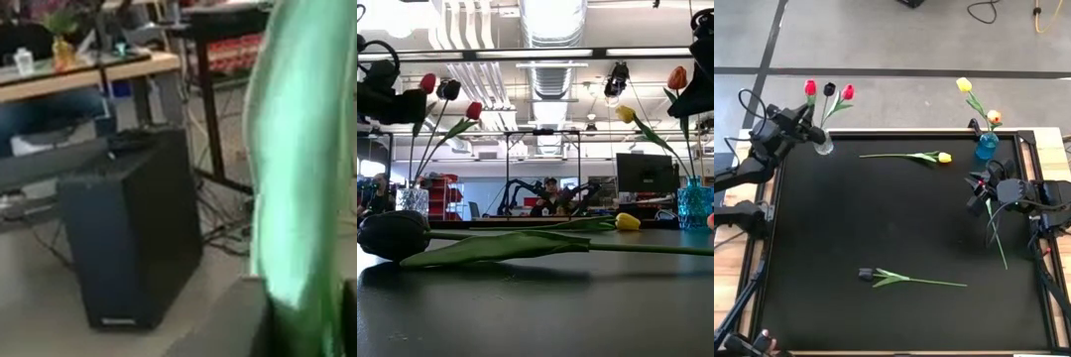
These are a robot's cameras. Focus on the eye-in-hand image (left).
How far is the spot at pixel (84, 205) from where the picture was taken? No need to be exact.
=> 2.1 meters.
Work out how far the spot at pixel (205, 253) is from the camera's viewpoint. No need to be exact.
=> 2.7 meters.
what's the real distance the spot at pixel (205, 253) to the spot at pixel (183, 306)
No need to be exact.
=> 0.4 meters.
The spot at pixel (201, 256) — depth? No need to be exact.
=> 2.6 meters.
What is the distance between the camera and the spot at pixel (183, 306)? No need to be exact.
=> 2.3 meters.
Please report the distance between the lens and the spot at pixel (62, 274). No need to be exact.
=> 2.8 meters.
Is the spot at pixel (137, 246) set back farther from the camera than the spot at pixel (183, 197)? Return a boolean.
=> False
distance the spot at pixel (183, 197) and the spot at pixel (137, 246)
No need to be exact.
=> 0.4 meters.
